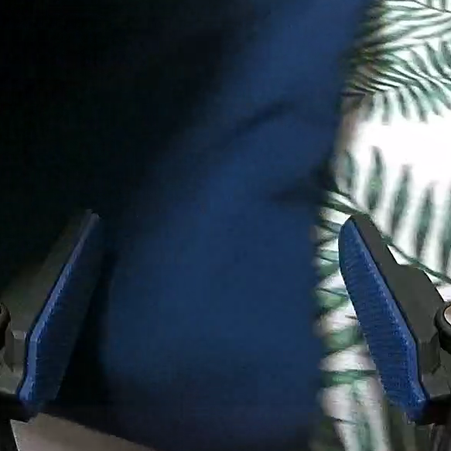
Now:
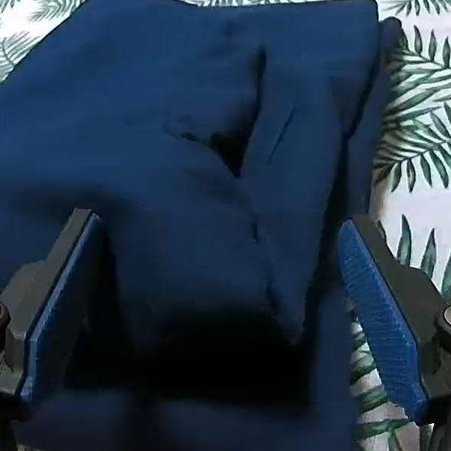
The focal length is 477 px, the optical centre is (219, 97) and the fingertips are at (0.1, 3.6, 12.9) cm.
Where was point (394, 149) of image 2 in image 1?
[369, 81]
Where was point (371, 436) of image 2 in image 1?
[329, 387]
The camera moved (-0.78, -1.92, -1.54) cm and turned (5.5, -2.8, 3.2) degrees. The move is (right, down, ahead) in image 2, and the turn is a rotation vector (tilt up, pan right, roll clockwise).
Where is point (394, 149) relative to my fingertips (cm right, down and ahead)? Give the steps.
Same point in image 1: (369, 81)
Lens distortion: too large to triangulate
Depth ≈ 25.0 cm
Right of the camera ≈ 9.7 cm
Down from the camera ≈ 2.9 cm
Offset = (right, down, depth) - fingertips = (9.7, 2.9, 25.0) - (0.1, 3.6, 12.9) = (9.6, -0.7, 12.1) cm
If I closed now, would that point be between the fingertips? no
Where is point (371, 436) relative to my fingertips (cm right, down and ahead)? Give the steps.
Same point in image 1: (329, 387)
Lens distortion: too large to triangulate
Depth ≈ 12.0 cm
Right of the camera ≈ 4.9 cm
Down from the camera ≈ 11.0 cm
Offset = (right, down, depth) - fingertips = (4.9, 11.0, 12.0) - (0.1, 3.6, 12.9) = (4.8, 7.4, -0.9) cm
If I closed now, would that point be between the fingertips? no
